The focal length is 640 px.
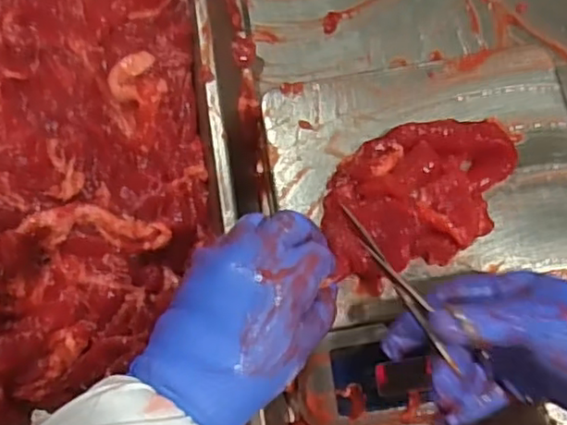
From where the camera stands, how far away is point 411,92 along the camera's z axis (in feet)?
1.573

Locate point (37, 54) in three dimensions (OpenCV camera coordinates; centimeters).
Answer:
(-22.4, -14.4, 58.4)

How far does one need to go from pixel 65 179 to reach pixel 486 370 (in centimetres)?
37.0

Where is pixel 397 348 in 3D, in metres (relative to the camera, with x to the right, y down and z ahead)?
(0.071, 0.086, 0.398)

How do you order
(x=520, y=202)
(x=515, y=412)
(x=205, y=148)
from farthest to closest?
(x=205, y=148) → (x=515, y=412) → (x=520, y=202)

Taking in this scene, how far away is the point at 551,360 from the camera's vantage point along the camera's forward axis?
1.105ft

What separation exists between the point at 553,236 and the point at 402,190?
0.118 meters

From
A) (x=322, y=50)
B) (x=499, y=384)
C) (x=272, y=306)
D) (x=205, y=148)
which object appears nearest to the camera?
(x=272, y=306)

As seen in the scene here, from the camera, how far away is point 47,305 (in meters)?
0.543

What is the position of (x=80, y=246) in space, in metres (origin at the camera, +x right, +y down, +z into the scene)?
(-0.175, 0.029, 0.554)

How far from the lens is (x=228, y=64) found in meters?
0.600

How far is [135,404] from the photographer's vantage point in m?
0.334

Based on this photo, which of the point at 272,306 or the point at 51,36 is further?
the point at 51,36

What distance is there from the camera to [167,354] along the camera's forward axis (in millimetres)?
363

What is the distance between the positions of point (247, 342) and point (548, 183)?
25.0cm

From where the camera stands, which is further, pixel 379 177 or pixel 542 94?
pixel 542 94

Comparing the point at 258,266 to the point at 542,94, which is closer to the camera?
the point at 258,266

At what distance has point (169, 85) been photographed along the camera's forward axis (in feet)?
1.929

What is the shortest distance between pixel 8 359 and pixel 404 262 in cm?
33.1

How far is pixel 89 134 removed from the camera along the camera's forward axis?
0.570 metres

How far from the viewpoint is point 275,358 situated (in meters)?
0.355

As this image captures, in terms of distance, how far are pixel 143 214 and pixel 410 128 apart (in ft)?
0.816

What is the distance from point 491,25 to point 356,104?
0.246m
